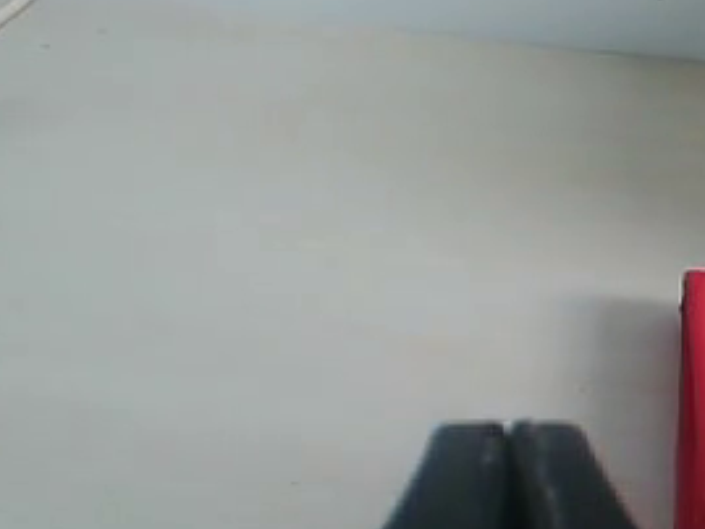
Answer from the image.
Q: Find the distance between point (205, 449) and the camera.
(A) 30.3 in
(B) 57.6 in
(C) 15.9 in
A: (C)
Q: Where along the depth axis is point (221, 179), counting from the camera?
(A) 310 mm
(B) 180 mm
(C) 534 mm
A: (C)
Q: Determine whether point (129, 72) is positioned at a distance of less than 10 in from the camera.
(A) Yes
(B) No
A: (B)
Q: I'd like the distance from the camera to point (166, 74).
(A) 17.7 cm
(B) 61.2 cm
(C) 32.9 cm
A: (B)
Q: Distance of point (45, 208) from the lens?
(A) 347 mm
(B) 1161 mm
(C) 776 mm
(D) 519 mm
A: (D)
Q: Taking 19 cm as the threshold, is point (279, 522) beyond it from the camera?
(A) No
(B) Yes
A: (B)
